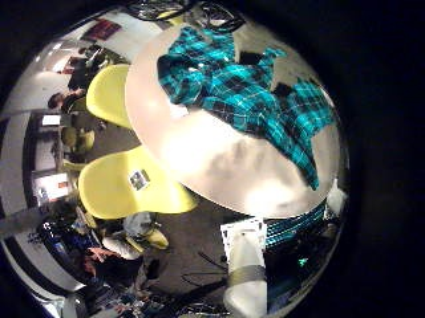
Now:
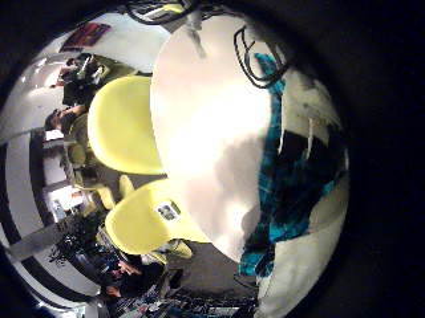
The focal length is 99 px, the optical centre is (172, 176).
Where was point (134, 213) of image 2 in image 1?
[106, 175]
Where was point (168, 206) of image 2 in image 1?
[138, 172]
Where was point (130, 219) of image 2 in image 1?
[102, 179]
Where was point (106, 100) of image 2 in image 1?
[104, 75]
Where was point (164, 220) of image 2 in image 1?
[134, 189]
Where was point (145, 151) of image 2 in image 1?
[120, 107]
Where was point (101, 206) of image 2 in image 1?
hidden
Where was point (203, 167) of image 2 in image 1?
[144, 92]
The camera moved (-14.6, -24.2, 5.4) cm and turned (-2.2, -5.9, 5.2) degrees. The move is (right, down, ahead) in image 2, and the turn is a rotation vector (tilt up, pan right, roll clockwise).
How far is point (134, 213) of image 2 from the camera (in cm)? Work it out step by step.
Match in image 1: (106, 175)
Lens distortion: too large to triangulate
Estimated depth ≈ 61.3 cm
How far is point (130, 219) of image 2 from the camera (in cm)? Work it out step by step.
Match in image 1: (102, 179)
Lens distortion: too large to triangulate
Estimated depth ≈ 58.9 cm
